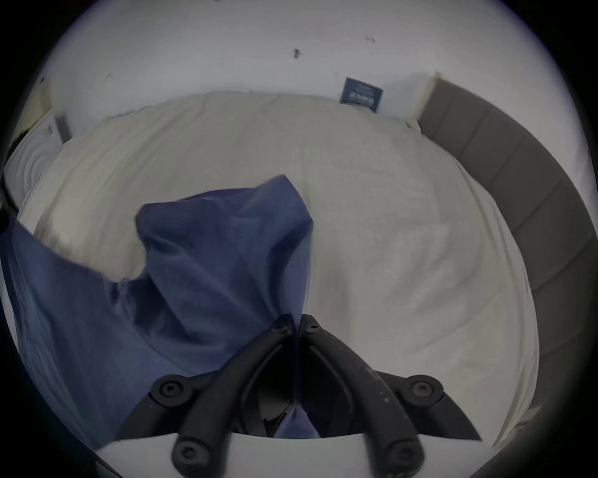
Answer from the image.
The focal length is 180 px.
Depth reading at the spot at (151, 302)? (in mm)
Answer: 100 mm
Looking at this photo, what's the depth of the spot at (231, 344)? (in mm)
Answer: 101 mm
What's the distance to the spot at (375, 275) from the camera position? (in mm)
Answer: 148 mm
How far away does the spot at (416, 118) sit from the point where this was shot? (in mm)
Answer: 560 mm
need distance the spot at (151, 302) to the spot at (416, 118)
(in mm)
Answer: 998 mm
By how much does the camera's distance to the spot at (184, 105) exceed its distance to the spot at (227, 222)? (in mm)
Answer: 196 mm
